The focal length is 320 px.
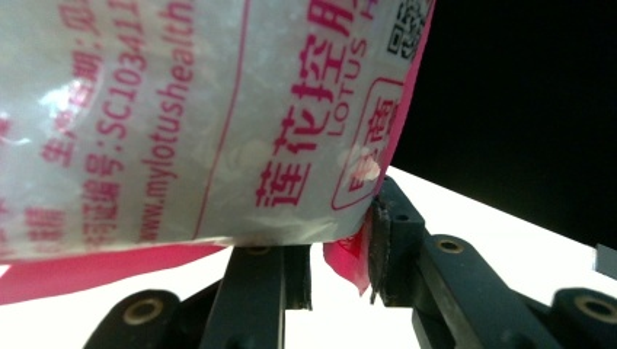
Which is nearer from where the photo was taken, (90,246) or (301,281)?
(90,246)

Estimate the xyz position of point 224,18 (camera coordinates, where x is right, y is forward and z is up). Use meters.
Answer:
(-0.012, 0.046, 0.023)

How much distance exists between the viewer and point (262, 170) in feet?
0.20

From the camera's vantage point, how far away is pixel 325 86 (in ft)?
0.19

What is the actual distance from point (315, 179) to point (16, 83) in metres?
0.05

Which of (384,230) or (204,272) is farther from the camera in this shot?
(204,272)

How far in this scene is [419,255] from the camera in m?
0.07

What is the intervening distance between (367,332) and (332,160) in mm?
139

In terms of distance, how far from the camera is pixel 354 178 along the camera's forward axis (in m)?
0.07

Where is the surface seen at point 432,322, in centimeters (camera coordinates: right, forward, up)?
(2.8, 7.0, -3.3)

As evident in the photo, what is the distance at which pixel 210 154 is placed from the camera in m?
0.06

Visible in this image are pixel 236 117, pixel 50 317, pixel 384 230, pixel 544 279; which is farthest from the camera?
pixel 544 279

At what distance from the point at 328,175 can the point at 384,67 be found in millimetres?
24

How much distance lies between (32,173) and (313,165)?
46 mm

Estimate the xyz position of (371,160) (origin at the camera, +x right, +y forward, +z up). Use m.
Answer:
(0.014, 0.072, 0.003)

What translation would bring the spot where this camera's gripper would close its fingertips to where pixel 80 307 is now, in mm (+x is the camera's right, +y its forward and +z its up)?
(-125, 46, -60)

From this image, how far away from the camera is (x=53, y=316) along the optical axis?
0.15 meters

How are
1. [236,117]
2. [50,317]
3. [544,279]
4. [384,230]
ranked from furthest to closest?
1. [544,279]
2. [50,317]
3. [384,230]
4. [236,117]

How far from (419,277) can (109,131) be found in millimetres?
70

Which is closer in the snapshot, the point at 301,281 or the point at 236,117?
the point at 236,117

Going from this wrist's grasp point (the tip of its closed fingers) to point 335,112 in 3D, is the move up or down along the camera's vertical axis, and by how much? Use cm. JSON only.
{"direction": "up", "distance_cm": 1.9}

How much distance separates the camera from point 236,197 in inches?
2.40

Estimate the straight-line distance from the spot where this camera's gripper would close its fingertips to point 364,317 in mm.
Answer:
99

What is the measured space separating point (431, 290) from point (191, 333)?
0.05m

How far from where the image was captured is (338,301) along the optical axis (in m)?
0.18

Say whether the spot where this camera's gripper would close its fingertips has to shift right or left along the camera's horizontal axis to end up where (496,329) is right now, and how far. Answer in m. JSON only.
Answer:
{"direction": "right", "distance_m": 0.020}

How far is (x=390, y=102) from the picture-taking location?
0.222 ft
